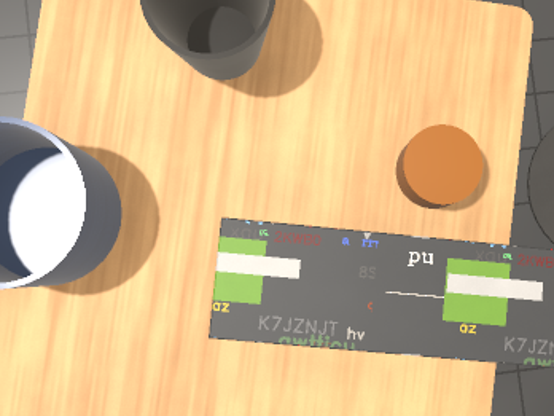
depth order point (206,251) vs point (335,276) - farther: Point (206,251)
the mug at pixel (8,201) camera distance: 52.5 cm
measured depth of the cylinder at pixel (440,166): 49.1 cm
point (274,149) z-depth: 52.9 cm
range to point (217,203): 52.7 cm
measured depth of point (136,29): 53.6 cm
